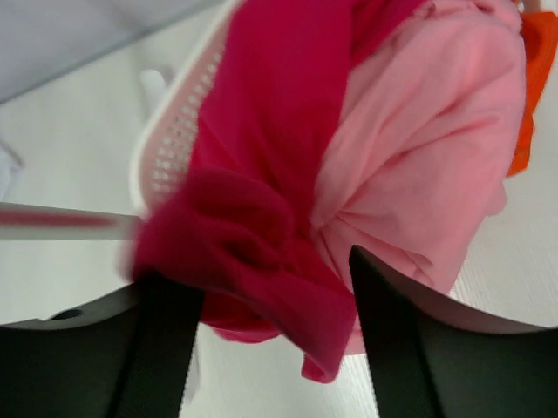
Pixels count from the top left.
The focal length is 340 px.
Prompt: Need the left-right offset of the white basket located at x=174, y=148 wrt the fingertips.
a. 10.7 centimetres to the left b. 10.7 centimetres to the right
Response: a. 10.7 centimetres to the left

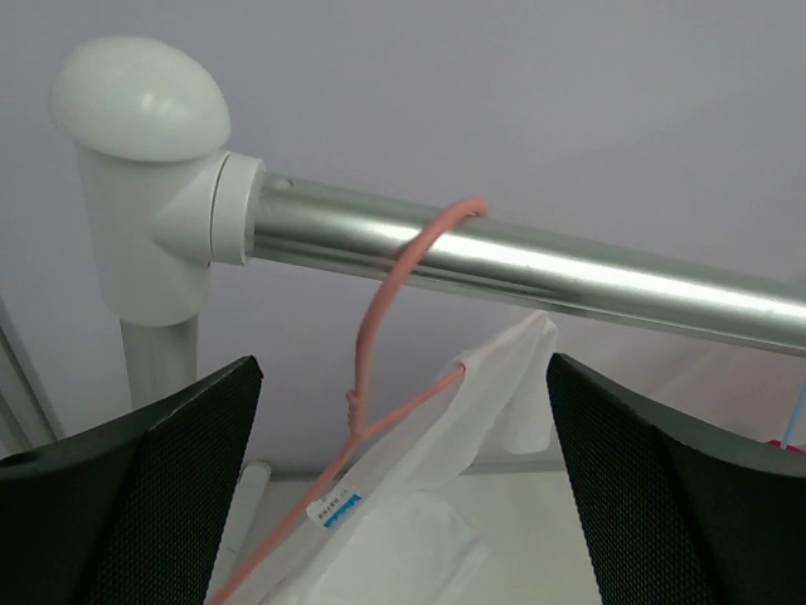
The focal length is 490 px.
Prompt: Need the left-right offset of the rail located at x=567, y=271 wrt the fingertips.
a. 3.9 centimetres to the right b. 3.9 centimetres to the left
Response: a. 3.9 centimetres to the right

